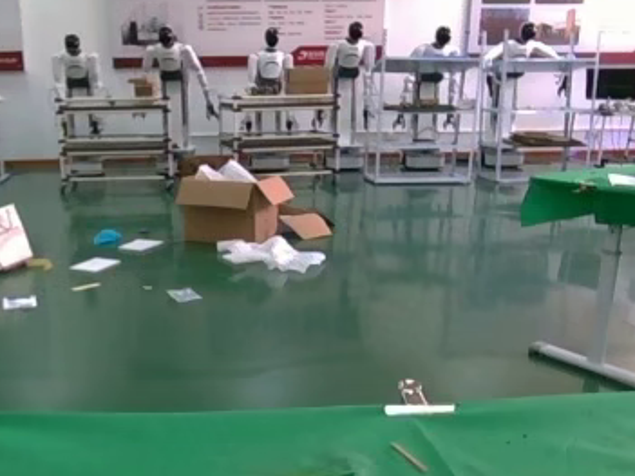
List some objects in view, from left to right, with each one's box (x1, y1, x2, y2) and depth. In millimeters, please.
1. metal rack: [56, 98, 175, 194], 7042 mm
2. white humanoid robot: [143, 25, 217, 152], 7002 mm
3. brown cardboard box: [175, 176, 293, 243], 4594 mm
4. metal rack: [219, 94, 340, 181], 7197 mm
5. brown cardboard box: [288, 67, 329, 94], 7114 mm
6. white humanoid robot: [326, 22, 374, 170], 6983 mm
7. metal rack: [365, 56, 483, 185], 7296 mm
8. white humanoid robot: [394, 25, 460, 170], 7051 mm
9. metal rack: [478, 45, 601, 185], 7168 mm
10. white humanoid robot: [483, 22, 561, 168], 6821 mm

